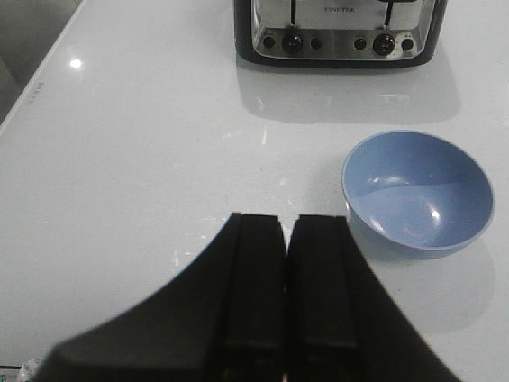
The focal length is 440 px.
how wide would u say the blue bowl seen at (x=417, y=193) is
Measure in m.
0.132
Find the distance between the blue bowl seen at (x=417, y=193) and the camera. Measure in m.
0.452
